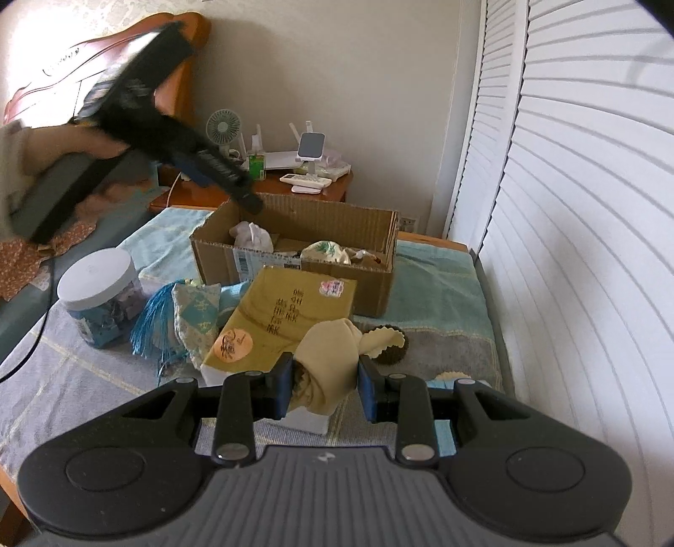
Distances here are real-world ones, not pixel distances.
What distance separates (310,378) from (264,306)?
0.470 feet

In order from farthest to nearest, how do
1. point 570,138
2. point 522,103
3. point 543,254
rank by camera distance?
point 522,103, point 543,254, point 570,138

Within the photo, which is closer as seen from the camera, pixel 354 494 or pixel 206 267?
pixel 354 494

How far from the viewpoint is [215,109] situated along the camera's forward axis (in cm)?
91.9

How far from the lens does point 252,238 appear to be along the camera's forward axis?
36.4 centimetres

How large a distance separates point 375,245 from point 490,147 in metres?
0.402

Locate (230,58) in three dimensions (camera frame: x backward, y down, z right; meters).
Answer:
(-0.803, -0.771, -0.322)

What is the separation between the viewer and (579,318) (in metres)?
0.188

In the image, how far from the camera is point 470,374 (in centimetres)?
27.0

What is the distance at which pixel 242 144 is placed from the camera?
3.054 ft

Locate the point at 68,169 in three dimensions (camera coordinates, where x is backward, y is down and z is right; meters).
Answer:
(-0.132, -0.073, -0.156)

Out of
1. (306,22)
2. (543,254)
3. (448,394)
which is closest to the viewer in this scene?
(448,394)

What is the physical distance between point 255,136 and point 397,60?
48.2 centimetres

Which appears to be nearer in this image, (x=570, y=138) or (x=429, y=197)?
(x=570, y=138)

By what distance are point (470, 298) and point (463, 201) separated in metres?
0.535

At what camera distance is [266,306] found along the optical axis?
0.842 feet

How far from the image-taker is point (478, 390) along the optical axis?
0.268 ft

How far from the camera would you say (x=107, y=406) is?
22.6 cm

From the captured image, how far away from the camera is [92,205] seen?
0.156 m

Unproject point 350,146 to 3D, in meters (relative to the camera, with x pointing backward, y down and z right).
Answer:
(-0.929, -0.457, 0.073)

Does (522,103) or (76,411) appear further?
(522,103)

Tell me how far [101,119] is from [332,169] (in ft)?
2.558

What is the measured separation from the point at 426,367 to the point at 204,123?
1088 millimetres
